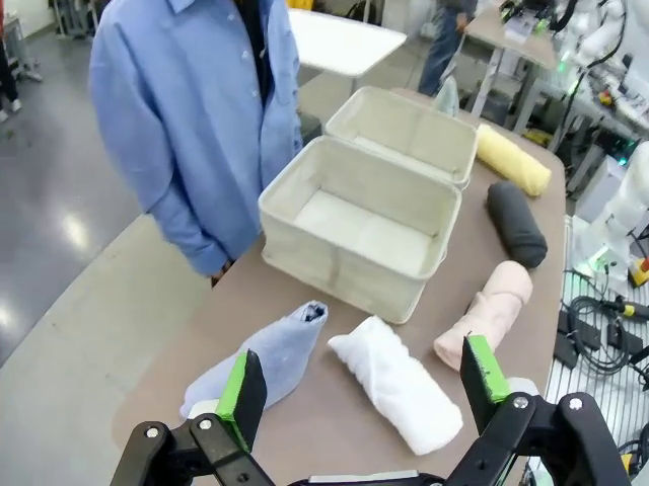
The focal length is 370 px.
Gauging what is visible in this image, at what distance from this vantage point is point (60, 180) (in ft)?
6.318

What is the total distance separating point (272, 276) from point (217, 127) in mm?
292

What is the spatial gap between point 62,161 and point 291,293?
2.347 m

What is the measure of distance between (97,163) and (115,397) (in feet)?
5.070

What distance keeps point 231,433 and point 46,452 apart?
1631mm

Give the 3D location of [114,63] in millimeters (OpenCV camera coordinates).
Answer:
(-321, -284, 449)

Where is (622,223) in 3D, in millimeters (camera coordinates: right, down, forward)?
(816, -68, 766)

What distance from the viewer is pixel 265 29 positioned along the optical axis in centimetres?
58.3

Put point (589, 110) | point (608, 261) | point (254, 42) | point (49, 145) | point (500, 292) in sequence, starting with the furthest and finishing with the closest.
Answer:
point (49, 145) > point (589, 110) > point (608, 261) > point (254, 42) > point (500, 292)

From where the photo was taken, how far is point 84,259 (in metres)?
1.595

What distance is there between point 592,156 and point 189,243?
2643mm

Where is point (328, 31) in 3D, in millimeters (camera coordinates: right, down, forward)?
(21, -942, 1411)

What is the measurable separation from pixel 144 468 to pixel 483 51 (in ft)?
16.732

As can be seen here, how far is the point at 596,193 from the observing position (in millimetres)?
1933

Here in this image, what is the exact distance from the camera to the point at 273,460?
445mm

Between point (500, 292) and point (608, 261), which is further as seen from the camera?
point (608, 261)

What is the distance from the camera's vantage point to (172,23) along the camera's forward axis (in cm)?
46.0

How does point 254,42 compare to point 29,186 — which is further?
point 29,186

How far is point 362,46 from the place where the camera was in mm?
1337

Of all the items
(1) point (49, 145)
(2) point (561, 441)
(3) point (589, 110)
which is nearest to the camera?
(2) point (561, 441)

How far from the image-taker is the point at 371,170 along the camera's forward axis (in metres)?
0.656

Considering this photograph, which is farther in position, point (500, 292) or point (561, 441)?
point (500, 292)

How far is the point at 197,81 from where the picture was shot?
0.548 m
